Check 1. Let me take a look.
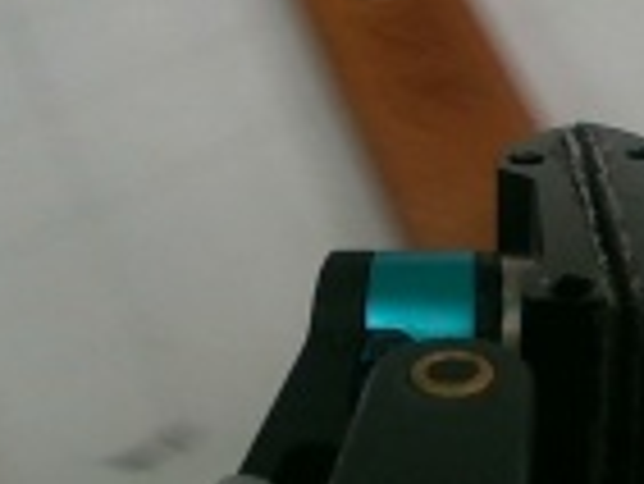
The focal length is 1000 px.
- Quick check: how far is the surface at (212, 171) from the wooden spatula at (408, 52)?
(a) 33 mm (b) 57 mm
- a
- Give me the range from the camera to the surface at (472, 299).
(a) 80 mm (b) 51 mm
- a
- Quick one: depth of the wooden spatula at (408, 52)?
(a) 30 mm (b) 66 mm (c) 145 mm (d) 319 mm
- c
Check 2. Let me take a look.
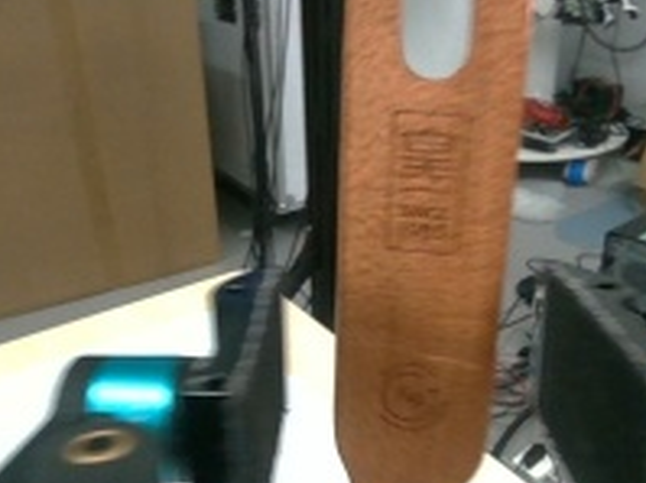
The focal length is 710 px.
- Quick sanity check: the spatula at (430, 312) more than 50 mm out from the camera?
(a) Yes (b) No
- a
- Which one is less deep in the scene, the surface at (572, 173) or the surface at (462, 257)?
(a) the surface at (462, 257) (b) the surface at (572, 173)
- a
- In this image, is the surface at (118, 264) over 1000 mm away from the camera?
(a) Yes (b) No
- a
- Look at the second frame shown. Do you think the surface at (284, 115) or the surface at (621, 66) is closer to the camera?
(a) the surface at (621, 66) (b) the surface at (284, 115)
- b
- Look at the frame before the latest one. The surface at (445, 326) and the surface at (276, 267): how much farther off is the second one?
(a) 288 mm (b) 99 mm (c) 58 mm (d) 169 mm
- c
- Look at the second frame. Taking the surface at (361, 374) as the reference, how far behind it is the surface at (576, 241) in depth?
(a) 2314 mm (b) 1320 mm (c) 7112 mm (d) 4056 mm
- a
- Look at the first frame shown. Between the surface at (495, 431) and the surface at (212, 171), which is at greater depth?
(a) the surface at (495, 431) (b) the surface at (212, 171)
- b
